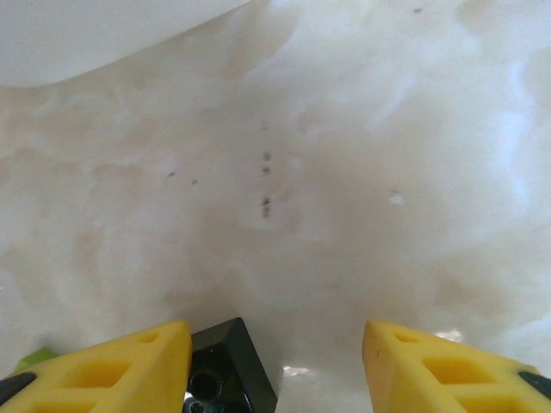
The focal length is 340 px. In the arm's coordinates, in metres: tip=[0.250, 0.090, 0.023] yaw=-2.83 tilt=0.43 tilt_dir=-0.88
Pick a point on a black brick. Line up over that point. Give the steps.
Black brick: pixel (228, 362)
Where the gripper would land: (285, 317)
Offset right in the picture ≈ -0.014 m
Offset up in the picture ≈ -0.008 m
Picture right, in the arm's axes = (cos(yaw), sin(yaw)) = (cos(-2.83), sin(-2.83)) = (-0.952, -0.307)
Picture up, in the arm's axes = (-sin(yaw), cos(yaw)) = (0.307, -0.952)
Move = offset right * picture right + offset up * picture up = -0.014 * (-0.952, -0.307) + (-0.008) * (0.307, -0.952) = (0.011, 0.012) m
Goal = tip + move = (0.250, 0.090) + (0.011, 0.012) = (0.261, 0.102) m
Distance to move = sqrt(0.011^2 + 0.012^2) = 0.016 m
Lined up already (within 0.02 m)? 0.016 < 0.02, so yes
